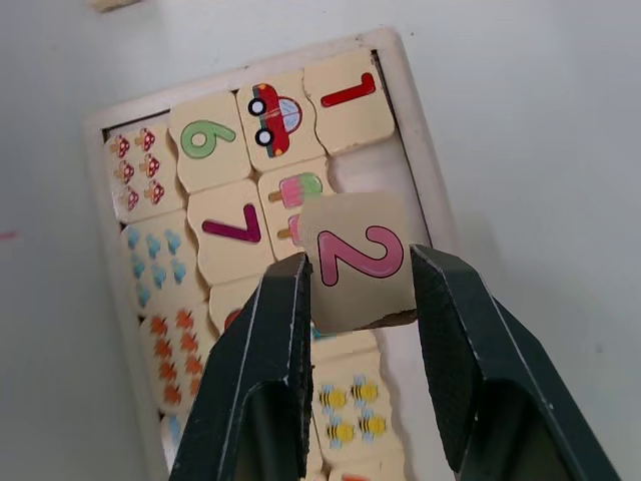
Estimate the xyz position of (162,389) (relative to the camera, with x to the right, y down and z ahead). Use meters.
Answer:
(-0.060, 0.057, 0.146)

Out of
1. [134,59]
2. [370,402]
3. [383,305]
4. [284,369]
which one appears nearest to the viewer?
[284,369]

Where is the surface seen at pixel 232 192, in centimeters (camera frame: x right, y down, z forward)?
(-3.3, -1.7, 14.9)

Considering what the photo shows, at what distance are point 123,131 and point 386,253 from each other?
123 millimetres

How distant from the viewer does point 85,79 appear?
16.2 cm

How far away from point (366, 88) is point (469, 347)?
0.366 feet

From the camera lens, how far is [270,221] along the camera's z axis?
14.6 cm

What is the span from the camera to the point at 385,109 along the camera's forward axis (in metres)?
0.146

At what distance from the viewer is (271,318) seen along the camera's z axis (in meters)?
0.072

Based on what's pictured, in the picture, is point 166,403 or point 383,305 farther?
point 166,403

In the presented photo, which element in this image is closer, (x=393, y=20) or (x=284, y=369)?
(x=284, y=369)

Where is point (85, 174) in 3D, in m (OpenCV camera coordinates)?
(-0.096, -0.026, 0.159)

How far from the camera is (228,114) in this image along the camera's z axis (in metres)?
0.151

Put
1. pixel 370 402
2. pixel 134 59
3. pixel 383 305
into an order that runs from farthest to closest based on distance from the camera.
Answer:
pixel 134 59 > pixel 370 402 > pixel 383 305

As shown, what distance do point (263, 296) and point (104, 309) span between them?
0.107 meters

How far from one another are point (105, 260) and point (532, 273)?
163 millimetres

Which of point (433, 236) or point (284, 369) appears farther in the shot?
point (433, 236)

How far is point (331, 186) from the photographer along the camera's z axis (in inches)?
5.74

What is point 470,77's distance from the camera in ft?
0.485

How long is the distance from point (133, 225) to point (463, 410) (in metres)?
0.134

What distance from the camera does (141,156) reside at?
6.03 inches

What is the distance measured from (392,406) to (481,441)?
0.260 ft

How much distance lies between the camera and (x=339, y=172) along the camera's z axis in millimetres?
147
